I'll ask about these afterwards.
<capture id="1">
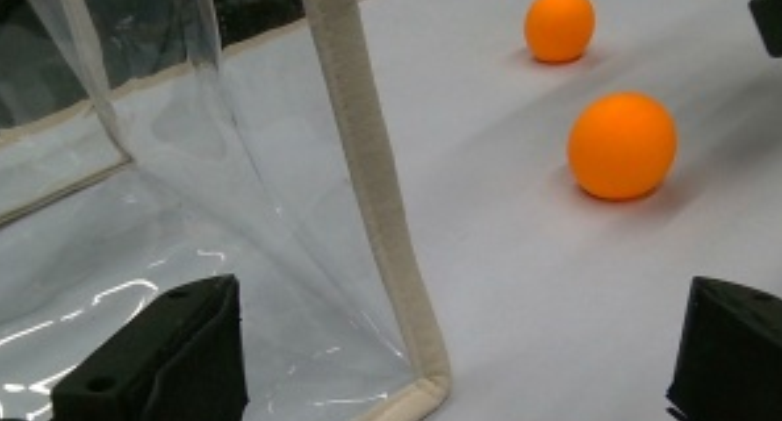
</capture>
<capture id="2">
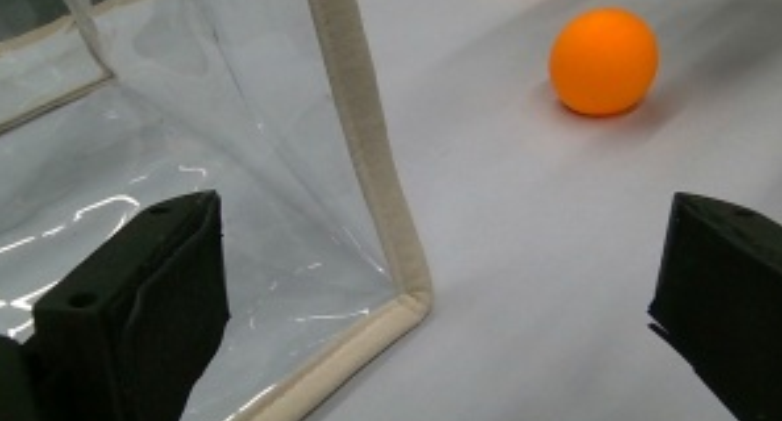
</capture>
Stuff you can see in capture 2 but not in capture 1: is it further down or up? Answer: down
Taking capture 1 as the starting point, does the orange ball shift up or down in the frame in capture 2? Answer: up
